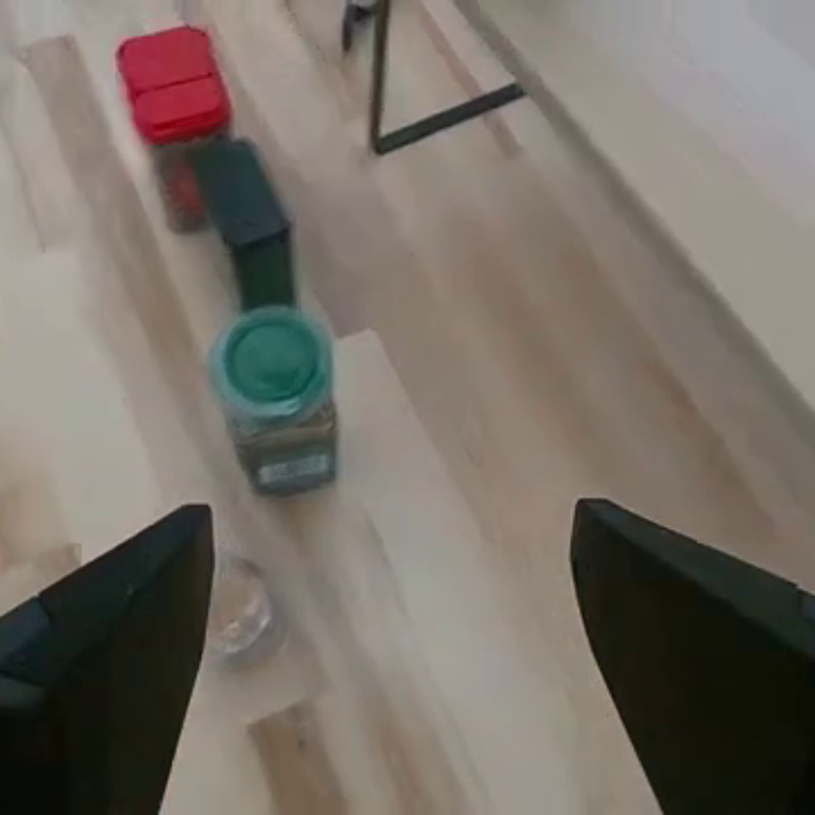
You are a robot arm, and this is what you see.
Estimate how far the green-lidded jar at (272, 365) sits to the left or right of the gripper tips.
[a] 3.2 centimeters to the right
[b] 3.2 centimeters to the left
b
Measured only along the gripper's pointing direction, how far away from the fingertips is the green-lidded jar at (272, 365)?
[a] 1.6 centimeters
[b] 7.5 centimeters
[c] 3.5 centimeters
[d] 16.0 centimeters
d
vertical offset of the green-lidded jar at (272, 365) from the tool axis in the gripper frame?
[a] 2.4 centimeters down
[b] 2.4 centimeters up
a
